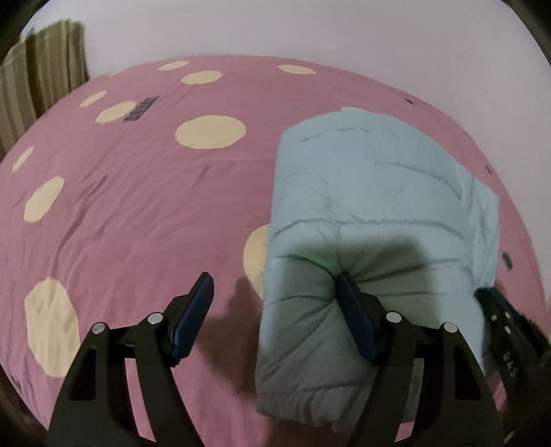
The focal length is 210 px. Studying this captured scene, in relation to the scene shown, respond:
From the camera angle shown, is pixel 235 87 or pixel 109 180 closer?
pixel 109 180

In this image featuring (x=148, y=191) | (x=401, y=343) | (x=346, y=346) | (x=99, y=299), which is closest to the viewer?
(x=401, y=343)

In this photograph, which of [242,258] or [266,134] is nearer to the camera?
[242,258]

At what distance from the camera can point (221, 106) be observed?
0.32 m

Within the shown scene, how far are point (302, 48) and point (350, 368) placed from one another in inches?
31.76

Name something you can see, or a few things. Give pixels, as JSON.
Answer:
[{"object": "striped curtain", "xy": [41, 75]}]

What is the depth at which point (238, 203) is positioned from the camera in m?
0.20

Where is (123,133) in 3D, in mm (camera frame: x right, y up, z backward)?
(-248, 150, -263)

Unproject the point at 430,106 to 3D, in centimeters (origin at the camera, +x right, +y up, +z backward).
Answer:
(60.6, 45.8, -55.8)

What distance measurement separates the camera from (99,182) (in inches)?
7.89

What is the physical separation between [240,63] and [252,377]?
68.5 cm

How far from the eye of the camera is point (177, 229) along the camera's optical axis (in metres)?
0.18

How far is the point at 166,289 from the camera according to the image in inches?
5.75

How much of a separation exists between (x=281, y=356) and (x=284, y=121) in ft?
1.01

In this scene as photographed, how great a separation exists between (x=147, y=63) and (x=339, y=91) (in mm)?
759

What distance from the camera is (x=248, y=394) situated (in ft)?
0.36

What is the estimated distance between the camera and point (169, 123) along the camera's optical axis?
28.1 cm

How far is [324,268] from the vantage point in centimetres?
10.8
